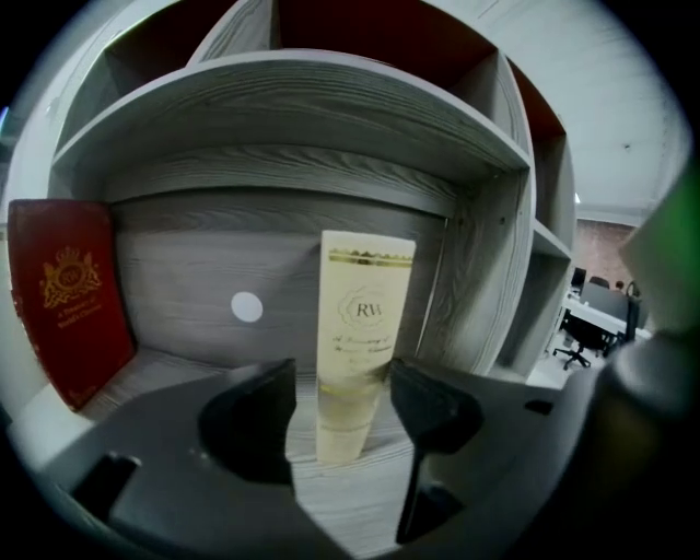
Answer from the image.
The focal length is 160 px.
Operator: depth from camera for the spot at (232, 298)
Report lengths in inches. Reply in plain English.
Robot: As far as I can tell, the spot at (232, 298) is 7.8 inches from the camera.
Operator: The cream book seen at (360, 339): more than 8 inches from the lens or not?
Robot: nope
Operator: How much is the distance from the cream book seen at (360, 339) to the spot at (205, 233) in inches? Reply in plain English.
Robot: The spot at (205, 233) lies at a distance from the cream book seen at (360, 339) of about 9.1 inches.
Operator: Distance of the spot at (205, 233) from the lens in inches? Reply in plain English.
Robot: The distance from the camera to the spot at (205, 233) is 6.6 inches.
Operator: Is the spot at (308, 397) nearer the camera than the spot at (418, 387) is?
Robot: nope
